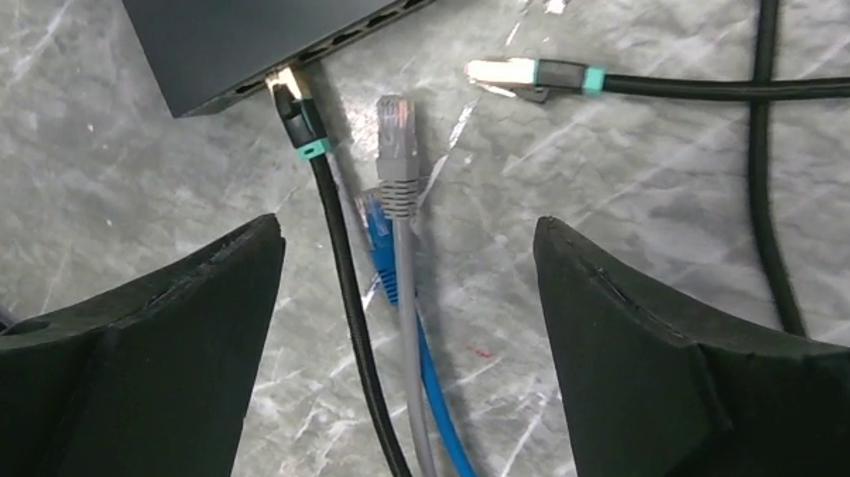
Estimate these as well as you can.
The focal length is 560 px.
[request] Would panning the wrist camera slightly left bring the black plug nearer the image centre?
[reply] yes
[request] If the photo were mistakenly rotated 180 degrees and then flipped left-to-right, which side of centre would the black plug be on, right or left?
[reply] left
